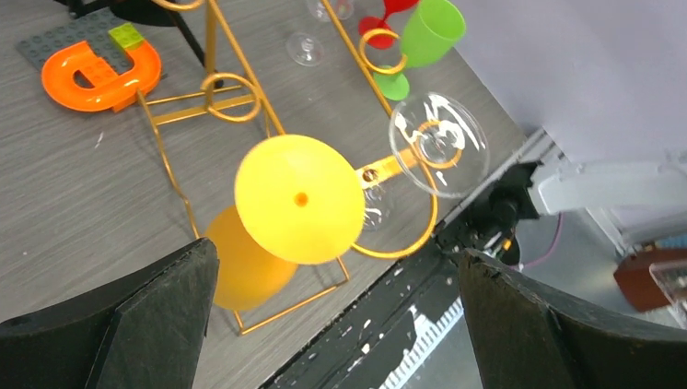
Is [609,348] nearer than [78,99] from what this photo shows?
Yes

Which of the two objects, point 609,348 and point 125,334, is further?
point 125,334

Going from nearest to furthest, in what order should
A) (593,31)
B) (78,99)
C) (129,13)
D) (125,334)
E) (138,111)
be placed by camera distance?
(125,334)
(78,99)
(138,111)
(129,13)
(593,31)

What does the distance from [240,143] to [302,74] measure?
17.3cm

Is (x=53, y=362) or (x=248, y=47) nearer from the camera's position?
(x=53, y=362)

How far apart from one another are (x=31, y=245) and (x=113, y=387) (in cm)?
47.7

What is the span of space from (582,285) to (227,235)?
0.716 m

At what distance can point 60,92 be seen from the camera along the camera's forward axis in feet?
1.608

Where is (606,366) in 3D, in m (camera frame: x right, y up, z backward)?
(0.044, -0.029, -0.064)

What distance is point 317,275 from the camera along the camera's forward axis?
0.557 metres

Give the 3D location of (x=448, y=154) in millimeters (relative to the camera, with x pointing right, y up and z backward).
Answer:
(70, 27, -266)

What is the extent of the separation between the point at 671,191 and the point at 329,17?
1.914 ft

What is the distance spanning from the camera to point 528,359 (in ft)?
0.299

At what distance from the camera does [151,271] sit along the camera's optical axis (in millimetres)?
111

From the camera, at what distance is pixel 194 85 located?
1.943ft

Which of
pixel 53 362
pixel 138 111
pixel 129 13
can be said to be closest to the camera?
pixel 53 362

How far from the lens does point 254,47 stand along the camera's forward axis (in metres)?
0.655

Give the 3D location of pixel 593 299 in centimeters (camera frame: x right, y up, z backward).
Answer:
(47.2, -19.7, -73.5)

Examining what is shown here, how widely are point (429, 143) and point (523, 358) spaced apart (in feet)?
0.615

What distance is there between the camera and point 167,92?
0.572m

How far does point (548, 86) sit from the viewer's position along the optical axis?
2.606 ft

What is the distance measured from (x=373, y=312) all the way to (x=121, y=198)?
36.8 cm

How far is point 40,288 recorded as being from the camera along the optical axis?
436 millimetres
